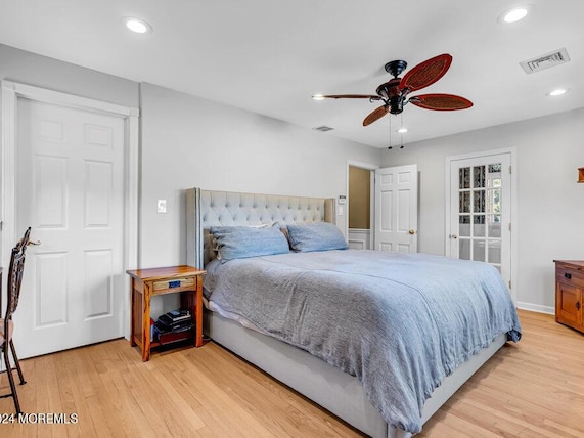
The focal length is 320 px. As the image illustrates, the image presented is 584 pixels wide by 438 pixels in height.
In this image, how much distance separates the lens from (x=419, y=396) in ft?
4.98

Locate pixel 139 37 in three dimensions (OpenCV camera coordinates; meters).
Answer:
(-1.08, -1.29, 2.29)

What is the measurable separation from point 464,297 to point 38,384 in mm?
2943

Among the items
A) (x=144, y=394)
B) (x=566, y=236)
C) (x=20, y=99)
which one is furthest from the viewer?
(x=566, y=236)

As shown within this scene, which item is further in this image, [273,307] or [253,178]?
[253,178]

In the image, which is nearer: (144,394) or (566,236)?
(144,394)

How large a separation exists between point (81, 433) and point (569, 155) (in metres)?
5.12

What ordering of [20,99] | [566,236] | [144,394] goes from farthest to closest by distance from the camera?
[566,236] → [20,99] → [144,394]

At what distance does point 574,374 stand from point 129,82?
4404 millimetres

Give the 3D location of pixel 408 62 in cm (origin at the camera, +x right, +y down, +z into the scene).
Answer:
(93, -124, 249)

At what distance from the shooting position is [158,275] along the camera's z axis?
265 cm

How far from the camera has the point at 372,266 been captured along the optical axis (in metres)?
2.36

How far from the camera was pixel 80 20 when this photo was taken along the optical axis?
212 centimetres

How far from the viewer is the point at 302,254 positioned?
10.7ft

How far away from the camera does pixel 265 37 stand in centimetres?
225

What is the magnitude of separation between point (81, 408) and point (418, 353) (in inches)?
78.5

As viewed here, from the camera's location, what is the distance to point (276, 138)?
408 cm

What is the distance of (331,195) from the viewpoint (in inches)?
188

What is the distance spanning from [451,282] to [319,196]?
2.74 m

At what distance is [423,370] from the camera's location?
1573mm

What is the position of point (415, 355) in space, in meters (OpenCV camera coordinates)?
(0.61, 0.68, 1.54)

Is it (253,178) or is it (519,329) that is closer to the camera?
(519,329)

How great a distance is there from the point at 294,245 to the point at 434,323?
205 centimetres
